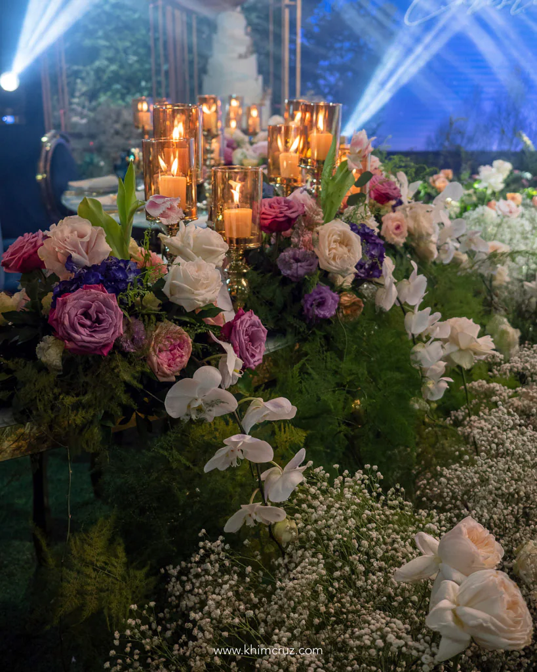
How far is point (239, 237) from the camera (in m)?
1.29
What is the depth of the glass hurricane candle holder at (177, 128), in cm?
153.0
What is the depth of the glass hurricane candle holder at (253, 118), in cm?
397.3
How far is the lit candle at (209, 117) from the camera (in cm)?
283.2
